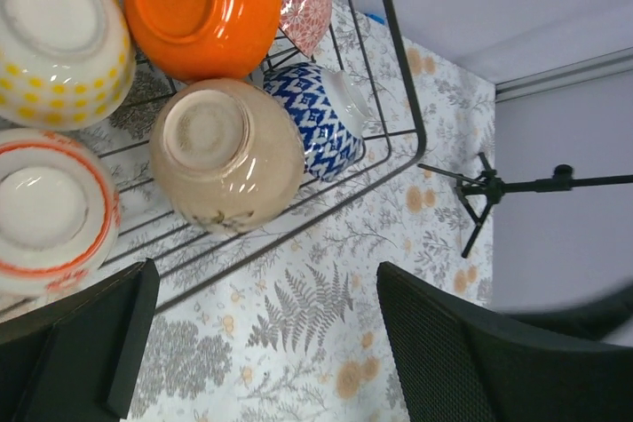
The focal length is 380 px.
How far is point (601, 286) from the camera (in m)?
0.619
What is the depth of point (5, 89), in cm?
22.8
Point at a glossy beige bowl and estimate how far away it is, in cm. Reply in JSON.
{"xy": [227, 155], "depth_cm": 23.7}
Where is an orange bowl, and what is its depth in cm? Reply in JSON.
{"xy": [203, 39], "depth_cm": 24.6}
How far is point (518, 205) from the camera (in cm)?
71.5
